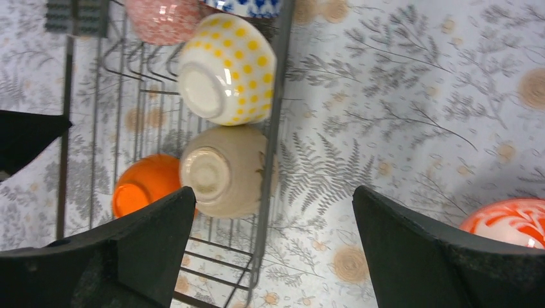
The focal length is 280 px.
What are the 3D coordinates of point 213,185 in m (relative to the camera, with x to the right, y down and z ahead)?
(-0.064, 0.029, 0.286)

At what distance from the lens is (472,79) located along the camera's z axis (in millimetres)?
283

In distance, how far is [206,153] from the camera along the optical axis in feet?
0.937

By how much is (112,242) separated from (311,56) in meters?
0.308

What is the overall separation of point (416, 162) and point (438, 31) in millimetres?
141

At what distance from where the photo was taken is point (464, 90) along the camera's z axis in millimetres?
285

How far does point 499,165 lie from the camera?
280 mm

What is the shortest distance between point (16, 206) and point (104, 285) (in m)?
0.640

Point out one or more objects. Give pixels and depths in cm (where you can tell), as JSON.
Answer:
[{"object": "red bowl", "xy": [508, 221], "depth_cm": 26.5}, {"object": "blue bowl", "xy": [248, 6]}]

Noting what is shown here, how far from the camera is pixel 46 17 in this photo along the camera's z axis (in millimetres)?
455

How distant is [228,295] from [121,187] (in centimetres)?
20.6

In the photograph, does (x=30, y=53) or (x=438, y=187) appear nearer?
(x=438, y=187)

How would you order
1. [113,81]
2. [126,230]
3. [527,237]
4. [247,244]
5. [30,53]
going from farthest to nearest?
[30,53] > [113,81] > [247,244] > [527,237] > [126,230]

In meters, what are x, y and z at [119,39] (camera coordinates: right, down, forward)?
(-0.238, -0.181, 0.423)

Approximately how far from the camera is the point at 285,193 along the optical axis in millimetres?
354

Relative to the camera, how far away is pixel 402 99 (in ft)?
0.998

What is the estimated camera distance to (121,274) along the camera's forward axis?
7.9cm

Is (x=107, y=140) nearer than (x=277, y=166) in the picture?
No
